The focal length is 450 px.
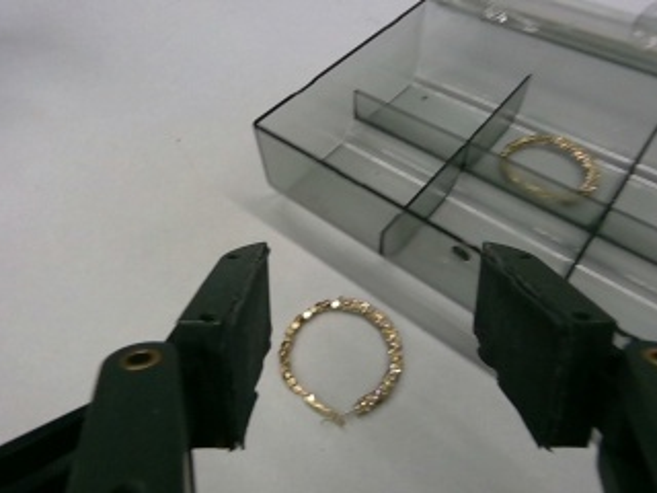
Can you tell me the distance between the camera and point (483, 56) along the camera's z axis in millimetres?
217

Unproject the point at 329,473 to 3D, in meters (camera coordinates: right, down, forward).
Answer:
(0.000, 0.070, 0.137)

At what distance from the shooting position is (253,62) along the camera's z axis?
0.272m

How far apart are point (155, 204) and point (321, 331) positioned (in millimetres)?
102

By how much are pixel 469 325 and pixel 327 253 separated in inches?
2.46

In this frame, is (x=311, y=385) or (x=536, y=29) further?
(x=536, y=29)

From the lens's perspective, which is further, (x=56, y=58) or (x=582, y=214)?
(x=56, y=58)

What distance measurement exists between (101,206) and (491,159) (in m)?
0.176

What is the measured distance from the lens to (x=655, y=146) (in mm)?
193

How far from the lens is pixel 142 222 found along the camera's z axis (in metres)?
0.201

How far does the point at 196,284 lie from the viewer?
180 mm

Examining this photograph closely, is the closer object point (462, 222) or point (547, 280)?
point (547, 280)

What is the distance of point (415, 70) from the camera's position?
24.5 cm

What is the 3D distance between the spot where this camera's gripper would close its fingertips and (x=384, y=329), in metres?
0.057

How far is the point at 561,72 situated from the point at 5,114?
29.5 cm

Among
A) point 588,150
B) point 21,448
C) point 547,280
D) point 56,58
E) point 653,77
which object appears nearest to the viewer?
point 21,448

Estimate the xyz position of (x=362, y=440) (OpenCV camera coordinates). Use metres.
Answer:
(0.011, 0.062, 0.142)

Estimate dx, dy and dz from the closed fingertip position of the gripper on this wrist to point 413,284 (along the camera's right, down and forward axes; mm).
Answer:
(23, 8, 63)

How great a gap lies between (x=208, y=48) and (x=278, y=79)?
6.0 centimetres

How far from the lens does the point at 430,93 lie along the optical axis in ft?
0.795

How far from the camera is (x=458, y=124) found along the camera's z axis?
0.226 m

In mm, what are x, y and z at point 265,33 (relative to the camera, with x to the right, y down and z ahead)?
(-41, -139, 292)

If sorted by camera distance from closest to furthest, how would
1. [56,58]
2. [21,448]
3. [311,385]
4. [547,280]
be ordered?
[21,448] → [547,280] → [311,385] → [56,58]

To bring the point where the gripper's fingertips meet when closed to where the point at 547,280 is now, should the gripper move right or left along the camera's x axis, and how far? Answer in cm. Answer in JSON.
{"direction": "right", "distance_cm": 2.9}

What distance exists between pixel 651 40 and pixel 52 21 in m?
0.393

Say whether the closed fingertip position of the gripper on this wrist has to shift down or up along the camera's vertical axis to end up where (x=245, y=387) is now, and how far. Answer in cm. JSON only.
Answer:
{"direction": "down", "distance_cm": 1.8}

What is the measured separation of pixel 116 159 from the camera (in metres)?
0.227
